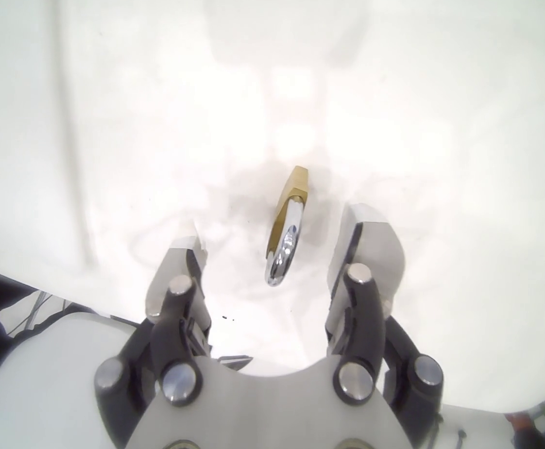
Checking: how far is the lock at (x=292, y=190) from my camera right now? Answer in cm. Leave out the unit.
11

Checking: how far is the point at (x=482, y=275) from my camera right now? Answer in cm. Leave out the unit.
15

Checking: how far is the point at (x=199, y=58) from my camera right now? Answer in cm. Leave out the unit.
11

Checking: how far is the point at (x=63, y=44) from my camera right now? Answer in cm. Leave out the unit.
11

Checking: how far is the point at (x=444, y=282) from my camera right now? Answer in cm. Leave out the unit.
16

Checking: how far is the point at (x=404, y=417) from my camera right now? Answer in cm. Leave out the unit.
6

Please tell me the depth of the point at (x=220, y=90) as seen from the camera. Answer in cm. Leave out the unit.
12

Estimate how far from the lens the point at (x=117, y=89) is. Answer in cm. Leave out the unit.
12

